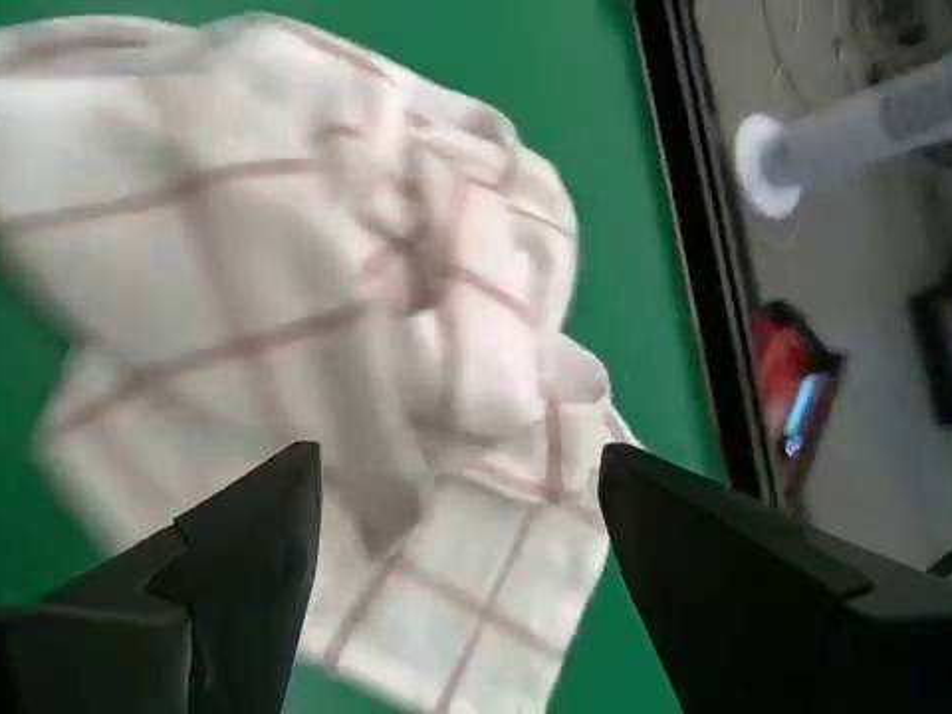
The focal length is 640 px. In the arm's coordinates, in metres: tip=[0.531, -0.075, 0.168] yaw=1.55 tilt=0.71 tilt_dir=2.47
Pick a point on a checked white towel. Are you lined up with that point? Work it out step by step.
Checked white towel: at (304, 377)
Where the gripper would land if it went straight down: (251, 473)
Error right in the picture ~ 0.004 m
Error up in the picture ~ 0.031 m
Picture right, in the arm's axes = (cos(yaw), sin(yaw)) = (cos(1.55), sin(1.55)) = (0.021, 1.000)
Picture up, in the arm's axes = (-sin(yaw), cos(yaw)) = (-1.000, 0.021)
Move = error right * picture right + error up * picture up = 0.004 * (0.021, 1.000) + 0.031 * (-1.000, 0.021) = (-0.031, 0.005) m
New position = tip + move = (0.531, -0.075) + (-0.031, 0.005) = (0.500, -0.070) m
Distance to move = sqrt((-0.031)**2 + 0.005**2) = 0.031 m
Lined up (within 0.02 m)? 0.031 >= 0.02, so no
